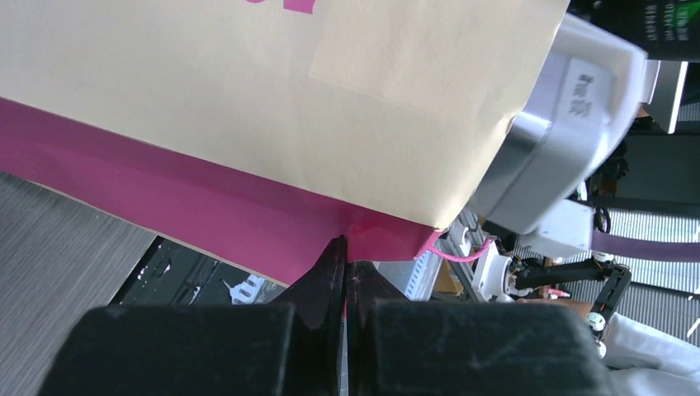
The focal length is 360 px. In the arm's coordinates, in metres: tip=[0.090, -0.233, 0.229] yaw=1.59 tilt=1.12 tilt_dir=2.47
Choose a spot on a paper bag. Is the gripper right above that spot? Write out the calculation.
Paper bag: pixel (319, 111)
Spot straight below the gripper: (127, 204)
Gap right in the image ~ -0.042 m, ignoring height (the point only appears right of the landing spot because of the viewpoint)
Gap up in the image ~ 0.047 m
Image right, in the arm's axes = (cos(yaw), sin(yaw)) = (cos(1.59), sin(1.59)) = (-0.019, 1.000)
Image up, in the arm's axes = (-sin(yaw), cos(yaw)) = (-1.000, -0.019)
Move = gap right * image right + gap up * image up = -0.042 * (-0.019, 1.000) + 0.047 * (-1.000, -0.019) = (-0.046, -0.043) m
Target = tip + move = (0.090, -0.233) + (-0.046, -0.043) = (0.044, -0.276) m
Length of the move = sqrt((-0.046)**2 + (-0.043)**2) = 0.063 m
Lined up (within 0.02 m)? 0.063 >= 0.02, so no
